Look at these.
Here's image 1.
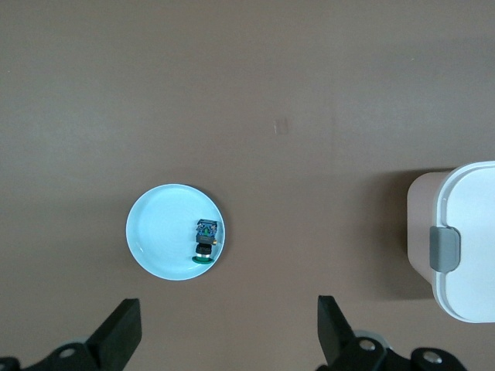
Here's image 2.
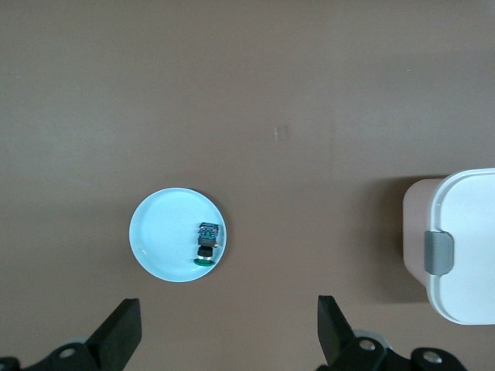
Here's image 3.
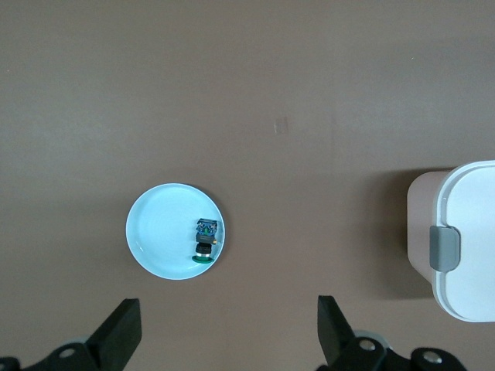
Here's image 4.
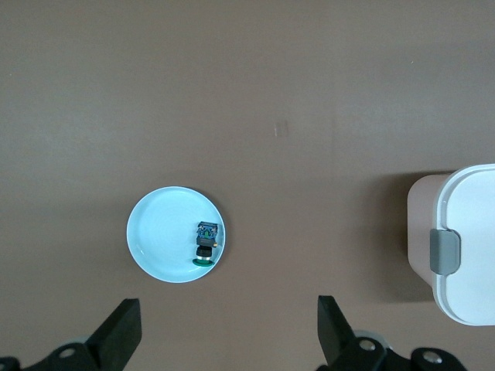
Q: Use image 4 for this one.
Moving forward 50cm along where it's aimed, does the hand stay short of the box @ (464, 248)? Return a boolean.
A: false
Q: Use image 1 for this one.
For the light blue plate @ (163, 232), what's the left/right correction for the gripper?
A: 15.6cm to the left
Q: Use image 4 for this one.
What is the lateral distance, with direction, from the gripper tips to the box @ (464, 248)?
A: 30.9cm to the right
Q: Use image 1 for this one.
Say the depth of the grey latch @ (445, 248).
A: 41.5cm
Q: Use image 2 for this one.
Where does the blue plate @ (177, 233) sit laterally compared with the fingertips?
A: 13.2cm to the left
